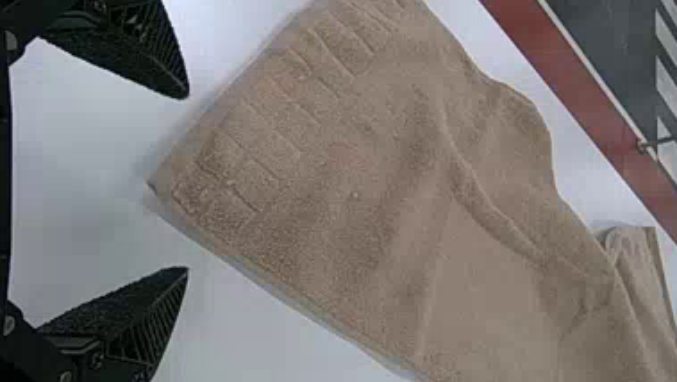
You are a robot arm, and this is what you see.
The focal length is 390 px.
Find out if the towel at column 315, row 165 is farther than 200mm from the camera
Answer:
yes
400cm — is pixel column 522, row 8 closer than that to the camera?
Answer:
yes
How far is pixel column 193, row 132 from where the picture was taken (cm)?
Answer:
23.9cm
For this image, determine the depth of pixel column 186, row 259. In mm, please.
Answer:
223mm
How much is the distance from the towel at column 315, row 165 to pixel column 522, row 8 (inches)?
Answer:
108.5in
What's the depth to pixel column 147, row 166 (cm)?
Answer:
22.2cm
